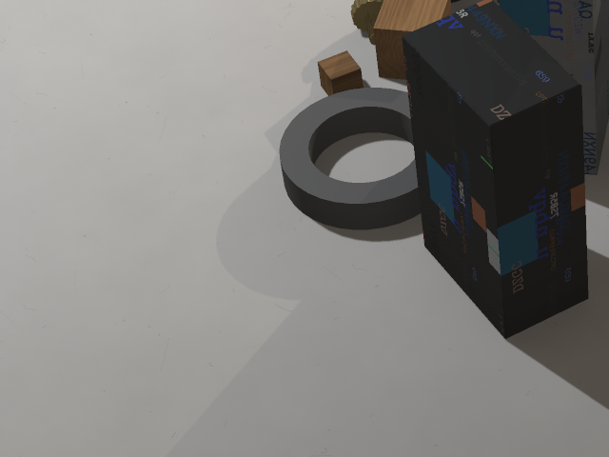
* **nearer of the box @ (x=499, y=165) and the block @ (x=340, y=73):** the box
* **point (x=220, y=39) depth from viewpoint:** 5 feet
* **point (x=551, y=204) observed depth:** 4 feet
* **depth to point (x=214, y=74):** 5 feet
